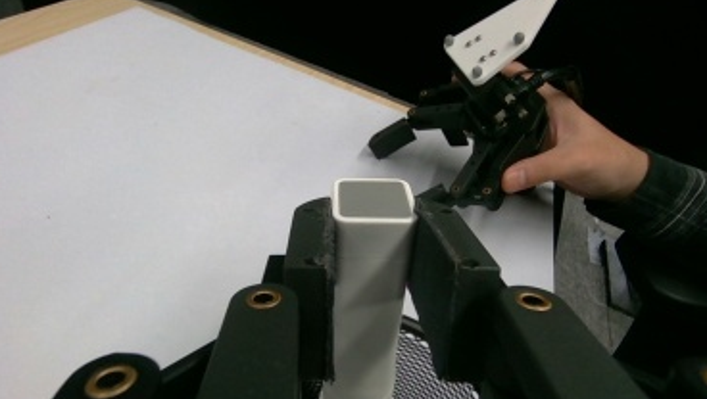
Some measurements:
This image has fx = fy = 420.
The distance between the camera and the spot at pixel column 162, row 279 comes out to 0.247 meters.
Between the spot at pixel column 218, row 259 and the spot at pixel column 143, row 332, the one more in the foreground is the spot at pixel column 143, row 332.
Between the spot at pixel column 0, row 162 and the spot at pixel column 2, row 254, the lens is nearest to the spot at pixel column 2, row 254.
